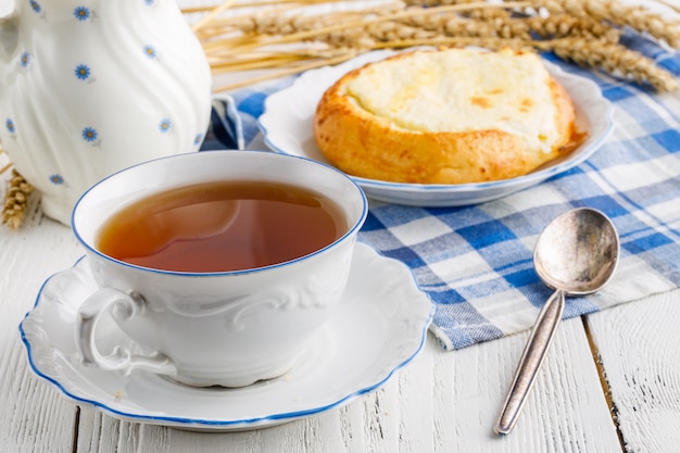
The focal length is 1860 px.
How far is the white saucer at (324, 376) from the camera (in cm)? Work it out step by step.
Edge pixels: (20, 337), (434, 313)
Actual span ~ 14.8 cm
Apparent span = sqrt((434 - 20)**2 + (337 - 313)**2) = 415 px
Depth = focal length * actual span / apparent span = 1860 * 14.8 / 415 = 66.3 cm
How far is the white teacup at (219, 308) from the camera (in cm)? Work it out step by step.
Edge pixels: (71, 216), (366, 216)
Actual span ~ 10.3 cm
Apparent span = 366 - 71 = 295 px
Depth = focal length * actual span / apparent span = 1860 * 10.3 / 295 = 64.9 cm
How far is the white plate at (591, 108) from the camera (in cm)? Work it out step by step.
Edge pixels: (260, 119), (605, 141)
Actual span ~ 15.5 cm
Apparent span = sqrt((605 - 260)**2 + (141 - 119)**2) = 346 px
Depth = focal length * actual span / apparent span = 1860 * 15.5 / 346 = 83.3 cm
